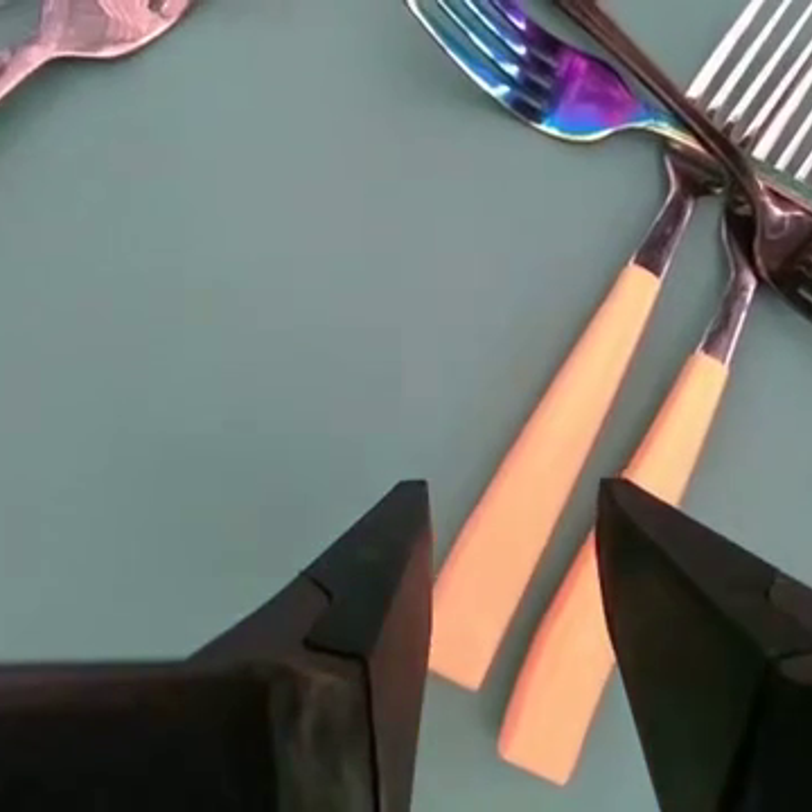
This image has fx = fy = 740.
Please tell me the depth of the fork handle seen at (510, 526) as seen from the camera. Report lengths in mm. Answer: About 174 mm from the camera.
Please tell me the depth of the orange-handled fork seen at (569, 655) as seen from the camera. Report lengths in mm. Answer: About 173 mm from the camera.
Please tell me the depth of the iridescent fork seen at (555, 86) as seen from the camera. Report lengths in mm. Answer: About 191 mm from the camera.
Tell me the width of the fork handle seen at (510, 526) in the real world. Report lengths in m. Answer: It's about 0.017 m across.
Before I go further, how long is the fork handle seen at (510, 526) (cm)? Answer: Around 11.1 cm, longest side.
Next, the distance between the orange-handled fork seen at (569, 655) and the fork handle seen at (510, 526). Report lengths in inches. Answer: That's roughly 1.3 in.
